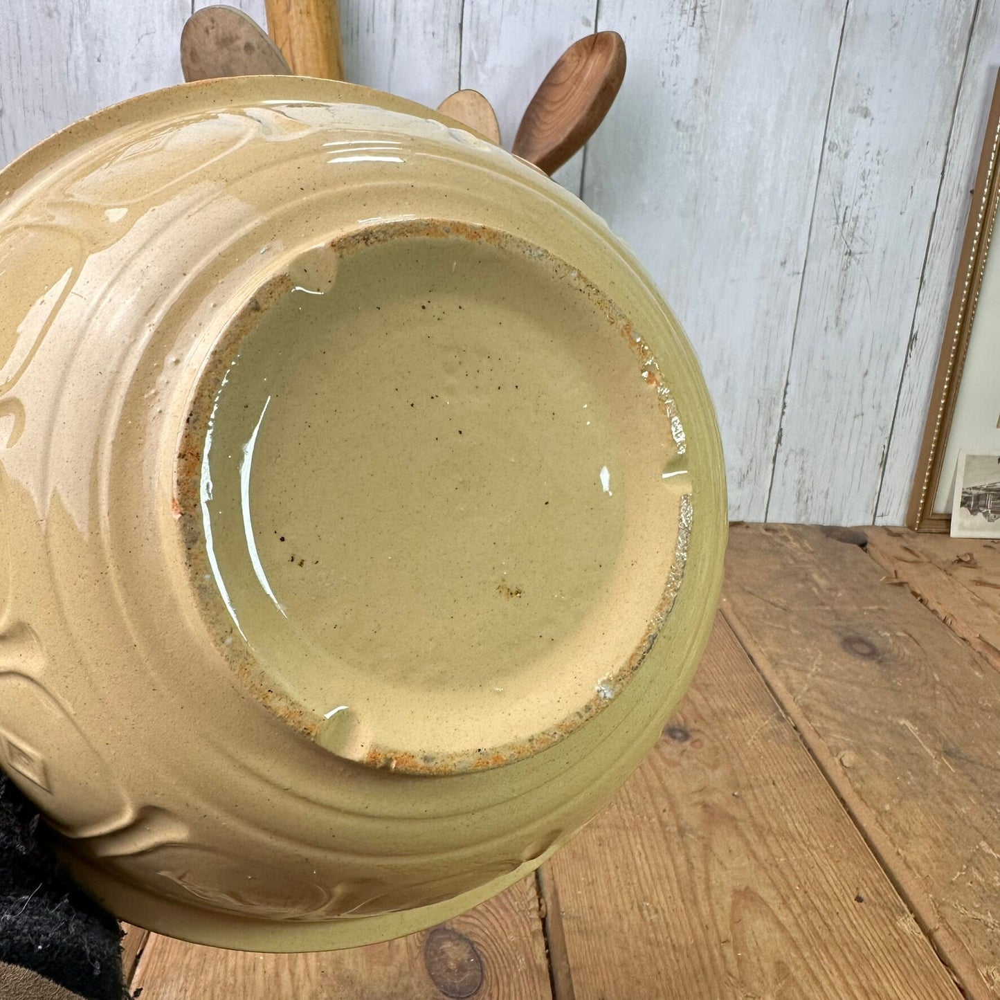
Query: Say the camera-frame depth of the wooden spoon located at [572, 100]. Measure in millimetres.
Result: Roughly 759 millimetres.
